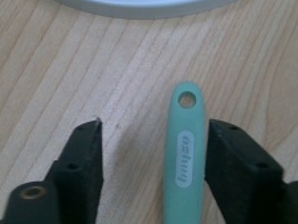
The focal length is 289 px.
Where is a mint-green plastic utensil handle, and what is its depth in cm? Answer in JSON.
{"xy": [183, 187], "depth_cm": 12.4}
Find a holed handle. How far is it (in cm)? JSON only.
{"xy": [184, 167], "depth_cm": 12.4}
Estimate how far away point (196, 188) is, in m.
0.124
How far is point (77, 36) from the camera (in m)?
0.141
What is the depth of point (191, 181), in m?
0.124
